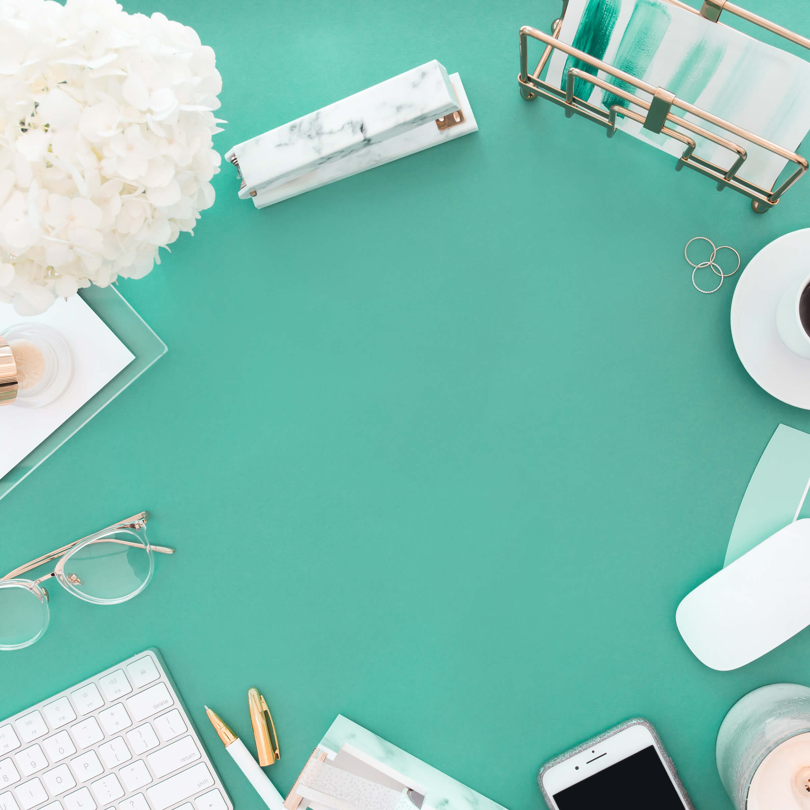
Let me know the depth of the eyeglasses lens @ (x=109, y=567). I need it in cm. 49.8 centimeters.
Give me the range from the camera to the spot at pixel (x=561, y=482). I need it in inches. 19.2 inches.
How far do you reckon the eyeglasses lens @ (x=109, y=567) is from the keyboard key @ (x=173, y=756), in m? 0.121 meters.
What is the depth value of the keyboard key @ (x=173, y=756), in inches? 19.8 inches.
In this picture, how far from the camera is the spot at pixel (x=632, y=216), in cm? 47.8 centimeters.
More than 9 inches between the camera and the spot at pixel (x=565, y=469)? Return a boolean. True
